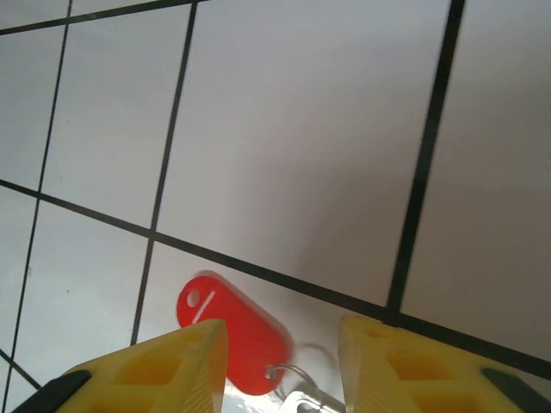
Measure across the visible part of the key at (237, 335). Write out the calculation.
Actual size: about 4.9 cm
Edges: (186, 284), (280, 378)
Apparent size = sqrt((280 - 186)^2 + (378 - 284)^2) = 133 px
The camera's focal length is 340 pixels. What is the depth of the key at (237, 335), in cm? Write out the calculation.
Depth = focal length * actual size / apparent size = 340 * 4.9 / 133 = 12.5 cm
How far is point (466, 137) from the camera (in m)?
0.09
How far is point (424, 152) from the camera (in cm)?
9.2
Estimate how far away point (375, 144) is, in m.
0.10
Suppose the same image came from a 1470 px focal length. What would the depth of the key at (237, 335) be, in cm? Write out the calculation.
Depth = focal length * actual size / apparent size = 1470 * 4.9 / 133 = 54.2 cm
